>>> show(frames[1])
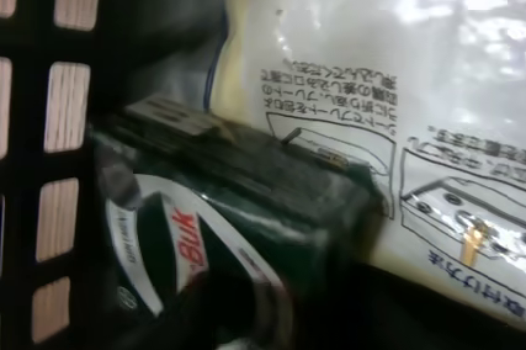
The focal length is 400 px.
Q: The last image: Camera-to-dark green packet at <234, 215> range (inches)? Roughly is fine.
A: 3 in
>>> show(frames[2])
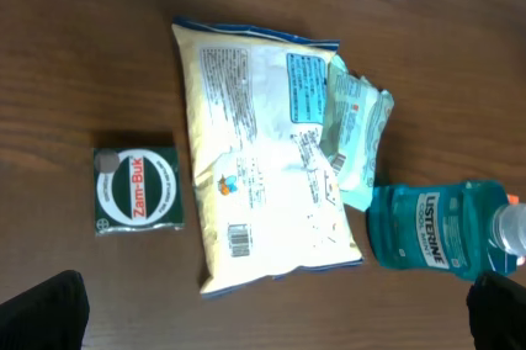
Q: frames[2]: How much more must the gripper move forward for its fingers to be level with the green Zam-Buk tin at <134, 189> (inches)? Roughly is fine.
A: 7 in
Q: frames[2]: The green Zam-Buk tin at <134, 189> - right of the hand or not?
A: No
